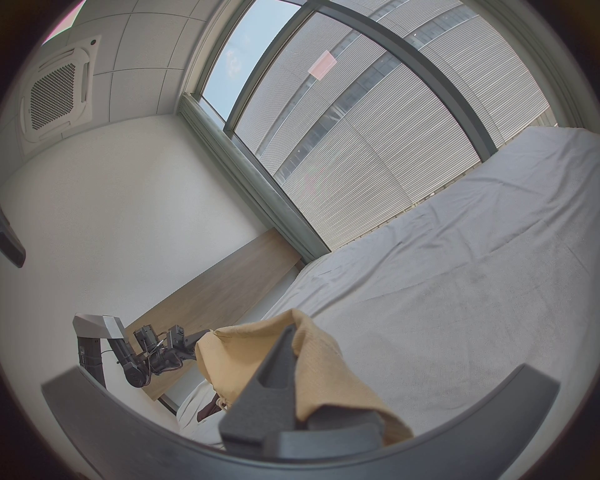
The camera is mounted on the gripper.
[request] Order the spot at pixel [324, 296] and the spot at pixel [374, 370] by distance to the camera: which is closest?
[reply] The spot at pixel [374, 370].
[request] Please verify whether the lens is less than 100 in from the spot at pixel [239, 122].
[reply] Yep.
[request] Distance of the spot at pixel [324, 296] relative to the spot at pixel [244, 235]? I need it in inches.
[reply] 36.7 in.
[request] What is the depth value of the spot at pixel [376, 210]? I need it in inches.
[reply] 42.9 in.
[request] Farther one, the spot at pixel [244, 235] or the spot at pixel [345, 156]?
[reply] The spot at pixel [244, 235].
